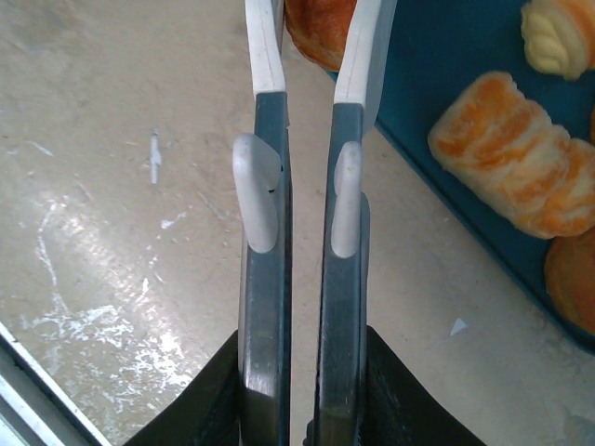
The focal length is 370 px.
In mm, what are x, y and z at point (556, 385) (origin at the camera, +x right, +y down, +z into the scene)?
(185, 118, 258)

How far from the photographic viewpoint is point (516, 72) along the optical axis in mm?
253

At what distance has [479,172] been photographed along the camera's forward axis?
0.716 ft

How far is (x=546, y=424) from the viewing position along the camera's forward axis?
0.845 feet

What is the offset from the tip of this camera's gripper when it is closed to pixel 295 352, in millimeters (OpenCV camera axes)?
(-3, 58, 154)

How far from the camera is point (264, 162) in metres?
0.075

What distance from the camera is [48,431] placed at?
0.783 ft

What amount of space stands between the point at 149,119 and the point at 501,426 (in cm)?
32.7

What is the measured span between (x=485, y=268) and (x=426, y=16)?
182mm

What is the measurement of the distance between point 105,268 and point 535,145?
0.913ft

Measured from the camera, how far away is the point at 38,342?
24.2 cm

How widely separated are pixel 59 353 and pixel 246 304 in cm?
23.6

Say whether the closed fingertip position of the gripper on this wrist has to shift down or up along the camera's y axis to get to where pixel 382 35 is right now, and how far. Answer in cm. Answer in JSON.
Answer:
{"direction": "up", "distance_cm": 8.2}

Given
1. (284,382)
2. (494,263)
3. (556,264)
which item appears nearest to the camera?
(284,382)

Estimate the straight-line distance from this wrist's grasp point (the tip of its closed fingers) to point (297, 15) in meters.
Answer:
0.112

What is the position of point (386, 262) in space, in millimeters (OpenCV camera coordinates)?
(62, 29, 253)

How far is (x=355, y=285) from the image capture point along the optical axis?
0.249ft

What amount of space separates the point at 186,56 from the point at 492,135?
0.203m

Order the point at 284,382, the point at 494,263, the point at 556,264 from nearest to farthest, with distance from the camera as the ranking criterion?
the point at 284,382 < the point at 556,264 < the point at 494,263

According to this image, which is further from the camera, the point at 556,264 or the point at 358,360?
the point at 556,264

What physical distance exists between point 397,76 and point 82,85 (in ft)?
0.708

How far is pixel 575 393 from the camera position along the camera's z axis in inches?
10.18

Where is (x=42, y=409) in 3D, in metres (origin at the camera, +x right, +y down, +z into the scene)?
(-0.170, 0.126, 0.240)

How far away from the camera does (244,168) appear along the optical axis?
0.070 metres

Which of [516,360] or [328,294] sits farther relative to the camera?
[516,360]

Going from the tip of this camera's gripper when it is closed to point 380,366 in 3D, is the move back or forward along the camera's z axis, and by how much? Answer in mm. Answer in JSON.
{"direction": "back", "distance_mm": 26}

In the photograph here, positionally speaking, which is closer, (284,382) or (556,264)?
(284,382)
